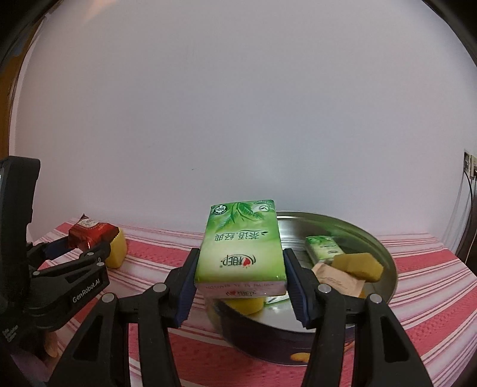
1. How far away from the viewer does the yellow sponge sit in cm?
18.5
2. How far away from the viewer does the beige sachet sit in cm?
18.7
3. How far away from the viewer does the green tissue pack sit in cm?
10.6
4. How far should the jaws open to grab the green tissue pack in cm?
4.9
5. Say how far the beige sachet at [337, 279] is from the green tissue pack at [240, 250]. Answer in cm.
15.7
